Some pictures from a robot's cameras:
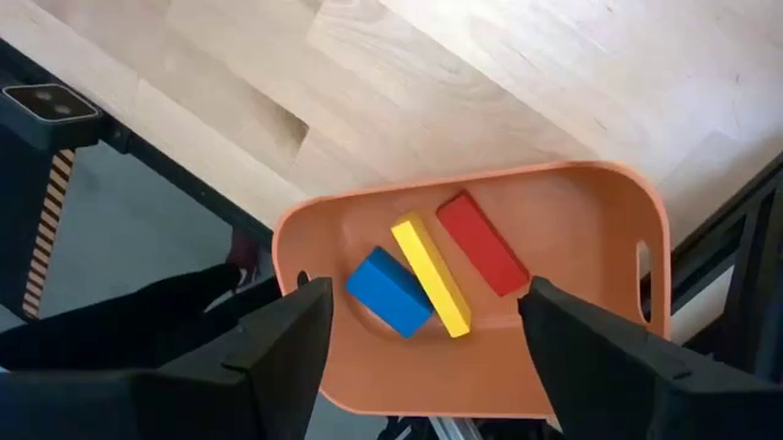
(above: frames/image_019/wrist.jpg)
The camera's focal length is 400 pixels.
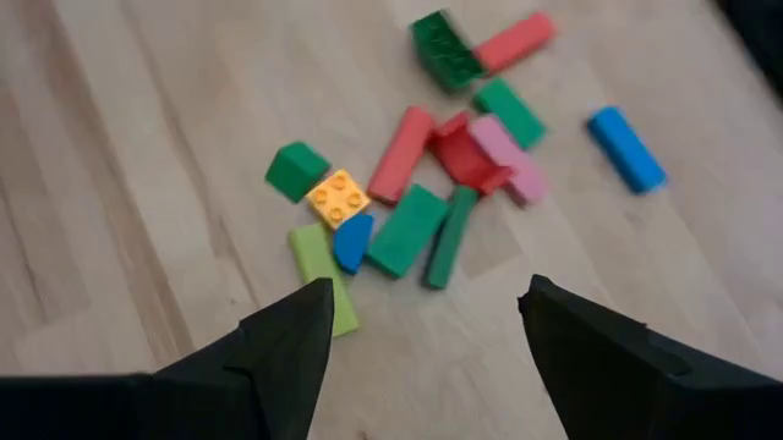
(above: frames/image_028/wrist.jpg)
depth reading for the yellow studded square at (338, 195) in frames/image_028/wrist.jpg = 27 cm
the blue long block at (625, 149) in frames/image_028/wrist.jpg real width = 3 cm
